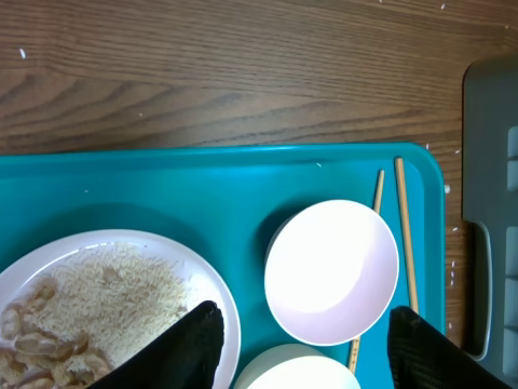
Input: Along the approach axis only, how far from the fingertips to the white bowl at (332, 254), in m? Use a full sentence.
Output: The approach depth from the fingertips to the white bowl at (332, 254) is about 0.20 meters.
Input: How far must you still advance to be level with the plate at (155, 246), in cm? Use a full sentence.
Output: Along the tool axis, the plate at (155, 246) sits beyond the tool tip by 16 centimeters.
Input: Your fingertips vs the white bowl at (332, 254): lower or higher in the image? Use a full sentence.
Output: In the image, the fingertips appear lower than the white bowl at (332, 254).
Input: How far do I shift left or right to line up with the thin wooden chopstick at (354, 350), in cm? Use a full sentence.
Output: For the fingers to line up with the thin wooden chopstick at (354, 350), the hand should shift 5 centimeters to the right.
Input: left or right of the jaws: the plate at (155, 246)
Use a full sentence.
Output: To reach the plate at (155, 246), the hand has to go left.
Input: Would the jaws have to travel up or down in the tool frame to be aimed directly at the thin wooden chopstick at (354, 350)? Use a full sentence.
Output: In the gripper's frame, the vertical direction toward the thin wooden chopstick at (354, 350) is down.
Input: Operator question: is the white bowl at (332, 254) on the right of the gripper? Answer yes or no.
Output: yes
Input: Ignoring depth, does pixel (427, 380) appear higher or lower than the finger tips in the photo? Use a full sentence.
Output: Pixel (427, 380) is lower in the photo.
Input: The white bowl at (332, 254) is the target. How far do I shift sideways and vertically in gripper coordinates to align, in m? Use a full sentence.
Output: The sideways and vertical offset from the gripper's axis to the white bowl at (332, 254) is 0.03 meters to the right and 0.12 meters down.
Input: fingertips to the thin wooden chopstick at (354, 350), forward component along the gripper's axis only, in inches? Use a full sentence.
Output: The thin wooden chopstick at (354, 350) lies ahead of the gripper tips, along the gripper axis, by 7 inches.
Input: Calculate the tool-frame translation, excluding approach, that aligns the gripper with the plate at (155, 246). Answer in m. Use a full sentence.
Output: The sideways and vertical offset from the gripper's axis to the plate at (155, 246) is 0.12 meters to the left and 0.08 meters down.
